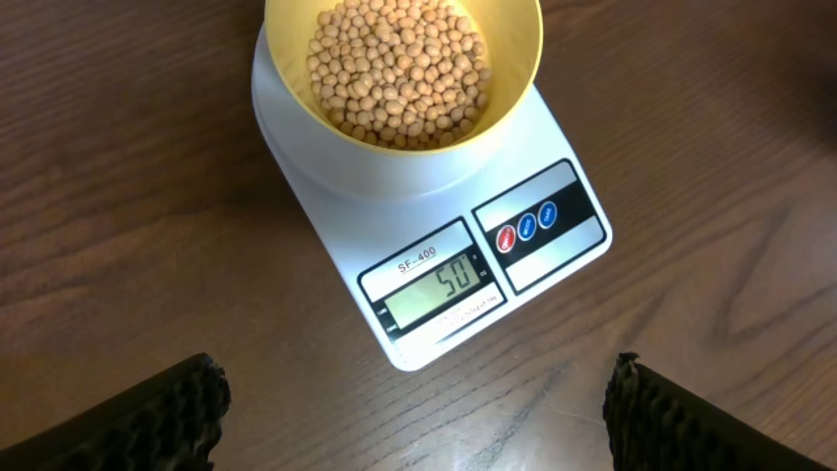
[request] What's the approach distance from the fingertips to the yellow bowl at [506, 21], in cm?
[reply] 16.1
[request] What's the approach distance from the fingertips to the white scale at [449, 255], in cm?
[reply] 13.6
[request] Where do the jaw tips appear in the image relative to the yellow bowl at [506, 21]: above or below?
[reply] below
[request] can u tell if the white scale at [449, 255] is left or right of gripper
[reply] right
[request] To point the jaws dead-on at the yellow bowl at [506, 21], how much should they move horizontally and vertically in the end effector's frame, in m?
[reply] right by 0.042 and up by 0.076
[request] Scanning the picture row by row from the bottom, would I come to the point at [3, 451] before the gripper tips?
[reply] yes
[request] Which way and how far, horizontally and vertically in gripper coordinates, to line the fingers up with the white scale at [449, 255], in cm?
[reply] right by 1.5 and down by 4.1
